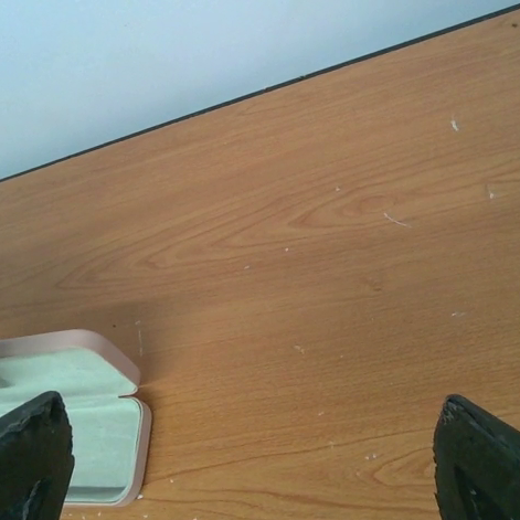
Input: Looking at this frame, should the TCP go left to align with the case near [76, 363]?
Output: Yes.
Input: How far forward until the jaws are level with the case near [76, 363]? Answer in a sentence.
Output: The axial distance from the jaws to the case near [76, 363] is 0.145 m.
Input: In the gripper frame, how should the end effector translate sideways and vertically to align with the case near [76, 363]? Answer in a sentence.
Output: To line the gripper up with the case near [76, 363] in its own frame, it should move 0.112 m to the left and 0.113 m down.
